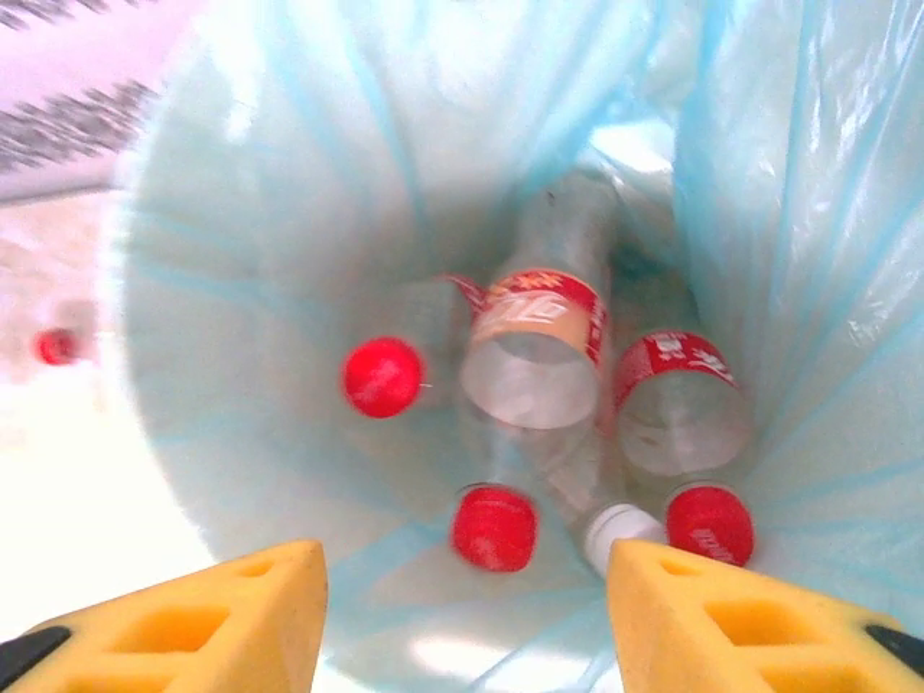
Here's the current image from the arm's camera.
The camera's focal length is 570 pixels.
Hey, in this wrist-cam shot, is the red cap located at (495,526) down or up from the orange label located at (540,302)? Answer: down
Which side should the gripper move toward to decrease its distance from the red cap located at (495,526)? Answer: right
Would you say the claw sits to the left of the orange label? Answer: Yep.
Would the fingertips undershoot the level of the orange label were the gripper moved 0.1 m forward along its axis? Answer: Yep.
